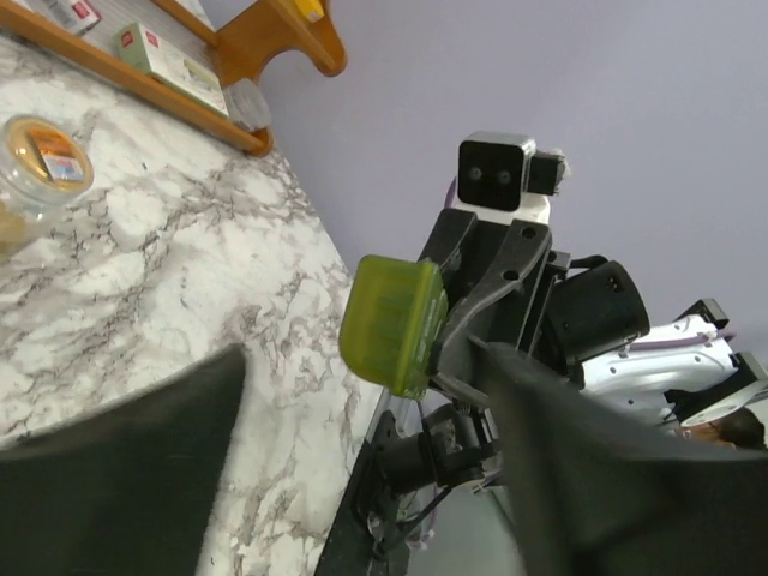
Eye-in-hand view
With respect to the fingers, the gold lid seen at 25,131 is located on the left.
The approach-axis offset between the TCP and the gold lid seen at 25,131 is 10.6 centimetres.
